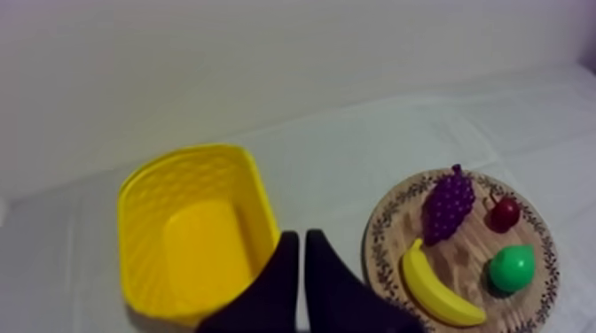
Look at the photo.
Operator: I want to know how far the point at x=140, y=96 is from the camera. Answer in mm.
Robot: About 539 millimetres.
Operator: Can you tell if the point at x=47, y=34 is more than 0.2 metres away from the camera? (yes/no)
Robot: yes
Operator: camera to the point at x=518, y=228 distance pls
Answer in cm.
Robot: About 48.0 centimetres from the camera.
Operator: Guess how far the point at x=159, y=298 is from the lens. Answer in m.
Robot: It's roughly 0.392 metres from the lens.
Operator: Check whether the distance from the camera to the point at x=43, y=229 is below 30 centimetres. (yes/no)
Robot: no
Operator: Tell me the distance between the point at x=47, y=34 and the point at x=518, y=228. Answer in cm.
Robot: Estimated: 82.8 centimetres.
